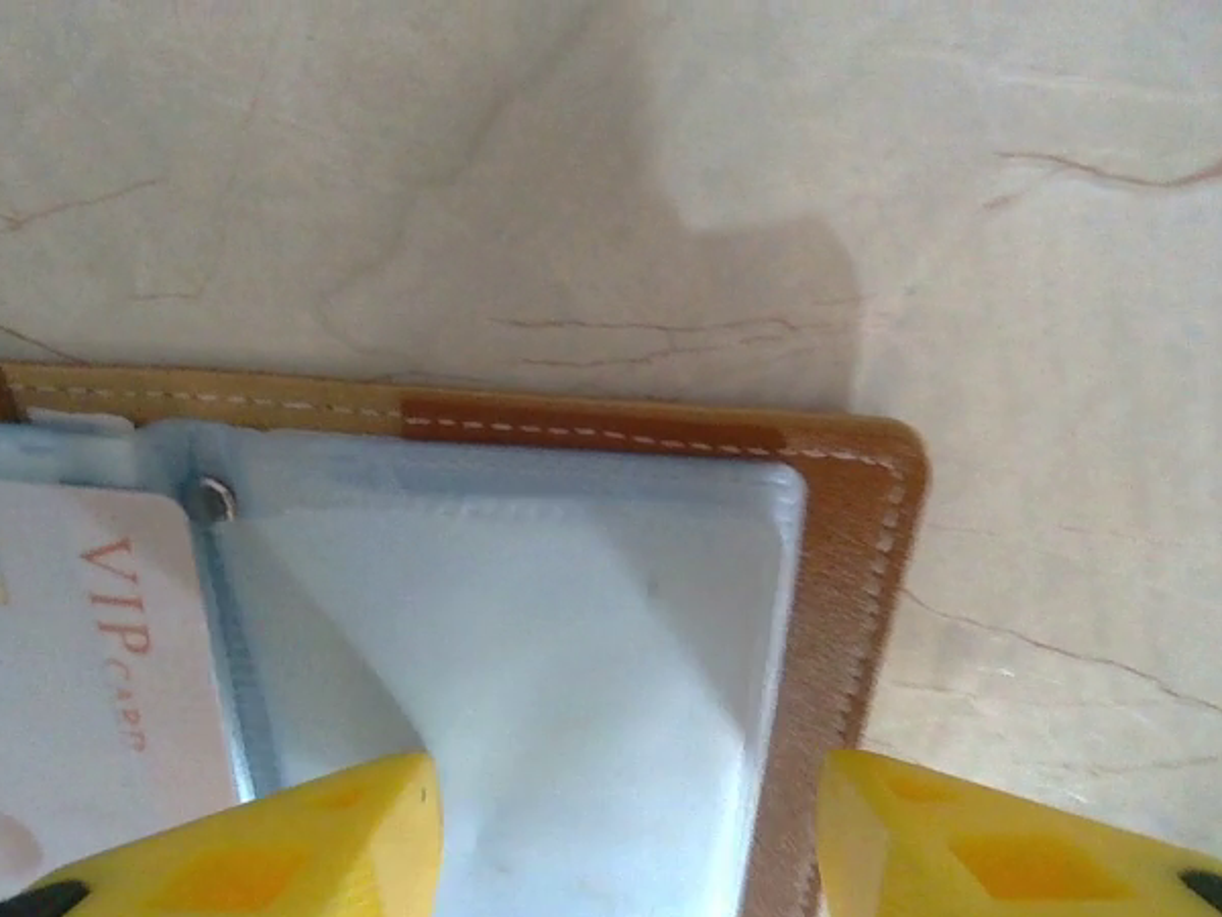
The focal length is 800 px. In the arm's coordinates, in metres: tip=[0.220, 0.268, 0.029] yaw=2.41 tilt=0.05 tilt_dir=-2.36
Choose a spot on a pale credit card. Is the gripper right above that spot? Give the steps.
Pale credit card: at (100, 742)
Going straight down, the gripper lands at: (625, 749)
Gap right in the picture ≈ -0.066 m
Gap up in the picture ≈ 0.002 m
Picture right, in the arm's axes = (cos(yaw), sin(yaw)) = (cos(2.41), sin(2.41)) = (-0.744, 0.668)
Picture up, in the arm's axes = (-sin(yaw), cos(yaw)) = (-0.668, -0.744)
Move = gap right × picture right + gap up × picture up = -0.066 × (-0.744, 0.668) + 0.002 × (-0.668, -0.744) = (0.048, -0.046) m
New position = tip + move = (0.220, 0.268) + (0.048, -0.046) = (0.268, 0.222) m
Distance to move = √(0.048² + (-0.046)²) = 0.066 m
Lined up (within 0.02 m)? 0.066 ≥ 0.02, so no
